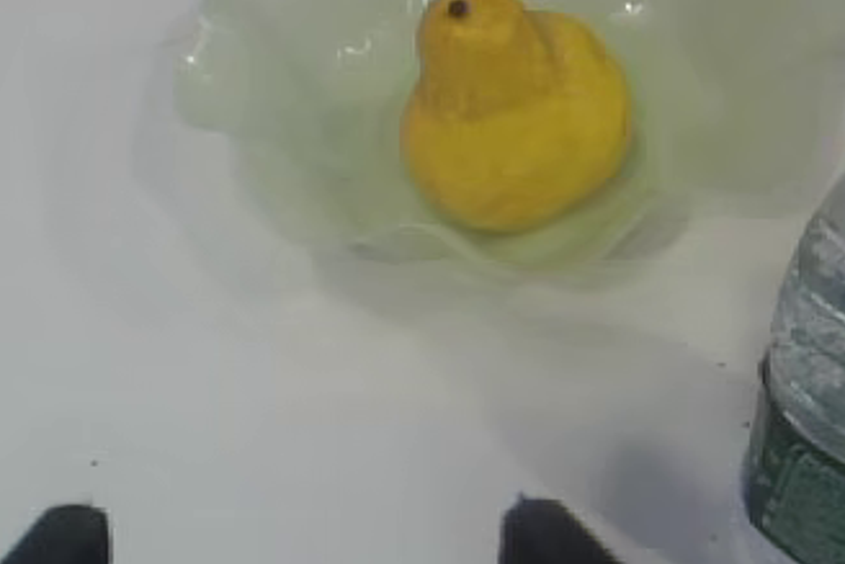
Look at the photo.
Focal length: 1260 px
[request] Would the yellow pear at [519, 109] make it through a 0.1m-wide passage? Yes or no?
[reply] yes
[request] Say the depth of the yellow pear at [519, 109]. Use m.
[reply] 0.39m
